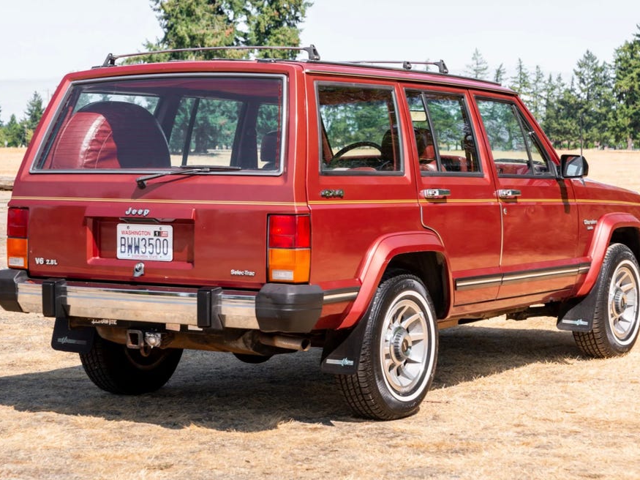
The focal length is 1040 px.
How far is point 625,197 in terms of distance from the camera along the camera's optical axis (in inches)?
325

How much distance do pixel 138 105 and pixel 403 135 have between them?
61.1 inches

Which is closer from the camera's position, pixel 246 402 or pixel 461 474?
pixel 461 474

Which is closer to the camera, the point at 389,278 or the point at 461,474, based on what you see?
the point at 461,474

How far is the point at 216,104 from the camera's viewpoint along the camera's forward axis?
5.92 meters

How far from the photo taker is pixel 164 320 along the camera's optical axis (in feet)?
17.5

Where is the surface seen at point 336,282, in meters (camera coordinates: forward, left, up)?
(5.35, -0.09, -0.22)

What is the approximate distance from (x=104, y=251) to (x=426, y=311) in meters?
1.90

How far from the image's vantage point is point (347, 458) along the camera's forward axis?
501cm

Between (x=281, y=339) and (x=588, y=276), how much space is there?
3212 mm

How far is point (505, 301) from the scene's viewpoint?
22.9 ft

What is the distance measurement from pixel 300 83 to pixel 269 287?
44.2 inches

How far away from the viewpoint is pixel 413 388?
6.04m

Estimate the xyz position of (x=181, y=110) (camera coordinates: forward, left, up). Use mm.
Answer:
(5992, 797, 744)

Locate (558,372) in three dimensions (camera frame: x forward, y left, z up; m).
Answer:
(7.50, -1.72, -0.96)

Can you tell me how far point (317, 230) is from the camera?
17.1ft

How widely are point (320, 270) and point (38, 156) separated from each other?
6.28 ft

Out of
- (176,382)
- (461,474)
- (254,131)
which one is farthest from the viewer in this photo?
(176,382)

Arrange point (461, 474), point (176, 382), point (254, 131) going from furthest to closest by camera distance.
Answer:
point (176, 382) → point (254, 131) → point (461, 474)

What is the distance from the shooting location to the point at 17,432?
5.55 m

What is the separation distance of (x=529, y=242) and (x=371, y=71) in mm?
1818

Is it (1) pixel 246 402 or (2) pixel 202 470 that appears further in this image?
(1) pixel 246 402

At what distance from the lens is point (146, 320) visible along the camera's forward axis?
17.8 ft
